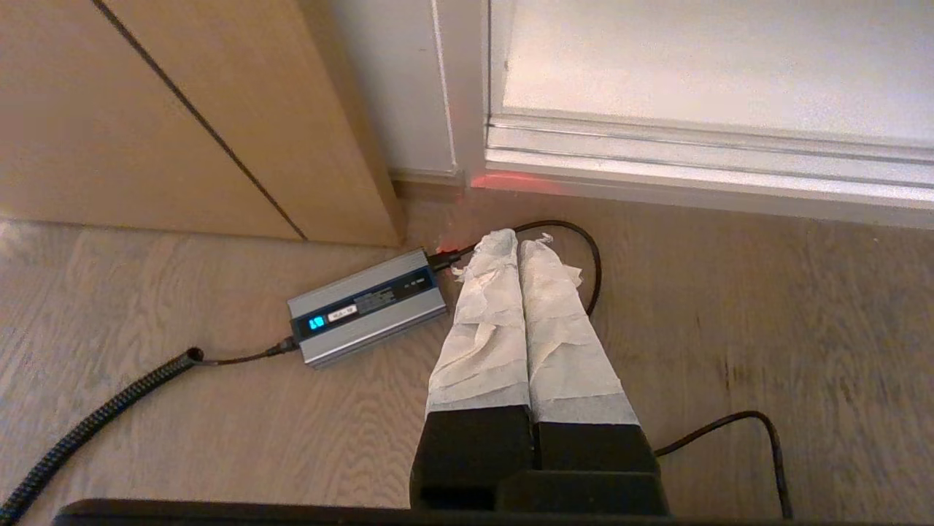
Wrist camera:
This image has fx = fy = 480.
<question>How long is it, the grey power box?</question>
<answer>22.3 centimetres.</answer>
<question>For a two-finger grasp, how wide is the grey power box?</question>
<answer>10.6 centimetres wide.</answer>
<question>How far does the grey power box lie from the point of view of this shot?</question>
<answer>Roughly 70.5 centimetres.</answer>
